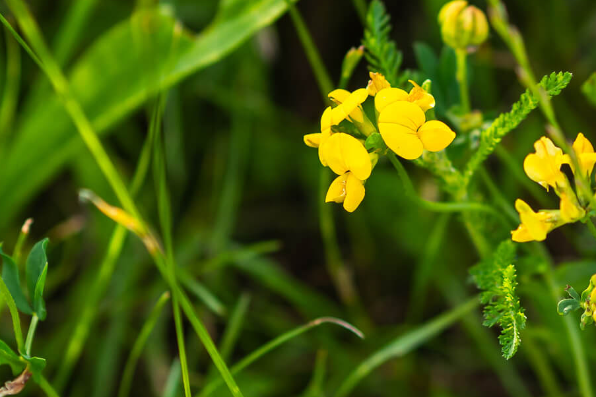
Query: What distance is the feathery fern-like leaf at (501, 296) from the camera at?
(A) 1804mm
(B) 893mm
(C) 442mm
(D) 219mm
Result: D
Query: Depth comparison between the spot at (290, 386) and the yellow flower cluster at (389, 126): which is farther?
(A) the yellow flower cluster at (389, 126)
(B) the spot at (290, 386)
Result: B
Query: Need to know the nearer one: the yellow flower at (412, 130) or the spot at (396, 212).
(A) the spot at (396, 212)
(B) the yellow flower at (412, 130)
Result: B
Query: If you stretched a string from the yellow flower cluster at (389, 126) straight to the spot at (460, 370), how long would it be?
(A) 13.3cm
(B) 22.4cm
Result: A
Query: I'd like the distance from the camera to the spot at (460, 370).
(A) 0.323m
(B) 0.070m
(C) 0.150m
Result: A
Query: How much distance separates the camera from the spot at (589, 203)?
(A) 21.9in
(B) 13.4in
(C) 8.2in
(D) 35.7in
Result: C
